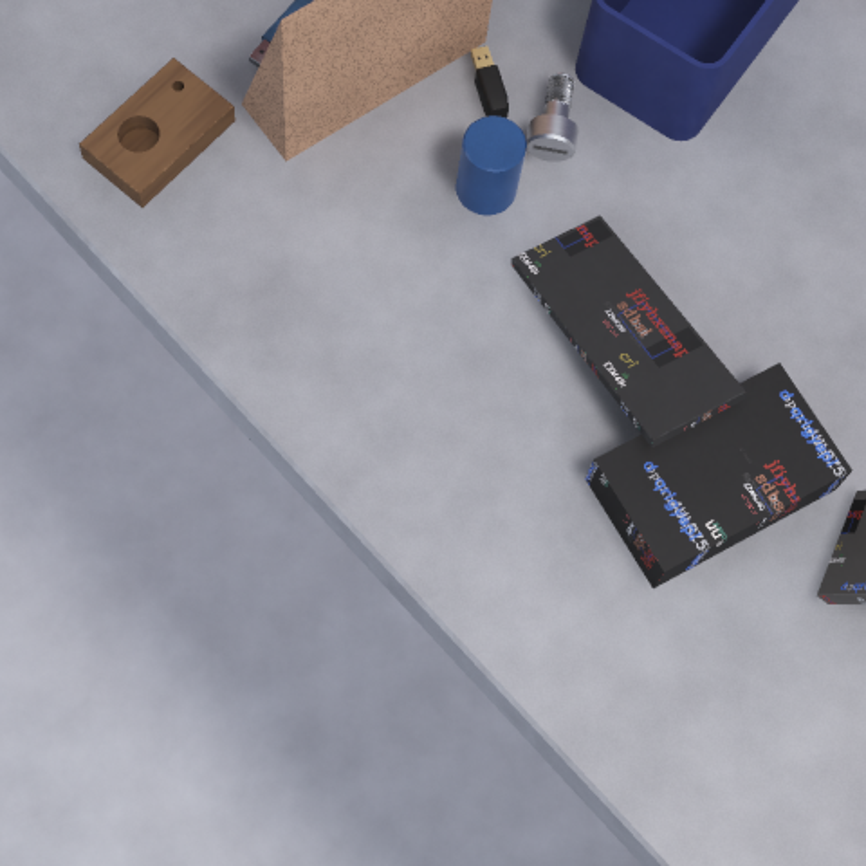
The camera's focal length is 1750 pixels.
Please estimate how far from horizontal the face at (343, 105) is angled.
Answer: ~90 degrees
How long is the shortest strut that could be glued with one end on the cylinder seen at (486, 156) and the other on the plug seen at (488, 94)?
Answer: ~20 millimetres
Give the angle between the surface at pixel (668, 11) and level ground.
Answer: ~0 degrees
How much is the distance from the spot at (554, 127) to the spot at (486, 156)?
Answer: ~46 millimetres
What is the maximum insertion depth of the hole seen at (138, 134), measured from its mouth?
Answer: ~11 millimetres
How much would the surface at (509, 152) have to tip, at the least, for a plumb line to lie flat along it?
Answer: ~89 degrees
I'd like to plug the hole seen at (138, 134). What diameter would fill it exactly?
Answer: ~19 millimetres
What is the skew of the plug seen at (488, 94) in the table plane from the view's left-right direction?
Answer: ~75 degrees
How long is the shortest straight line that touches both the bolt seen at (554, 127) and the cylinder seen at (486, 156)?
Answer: ~11 millimetres
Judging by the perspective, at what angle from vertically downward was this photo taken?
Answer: ~21 degrees
